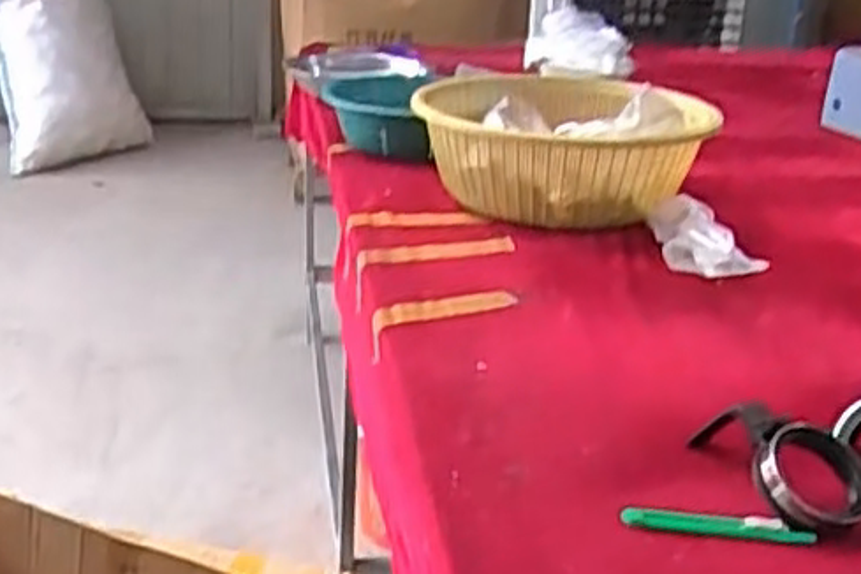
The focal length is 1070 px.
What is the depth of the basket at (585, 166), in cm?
132.5
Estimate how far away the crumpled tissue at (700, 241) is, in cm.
115.8
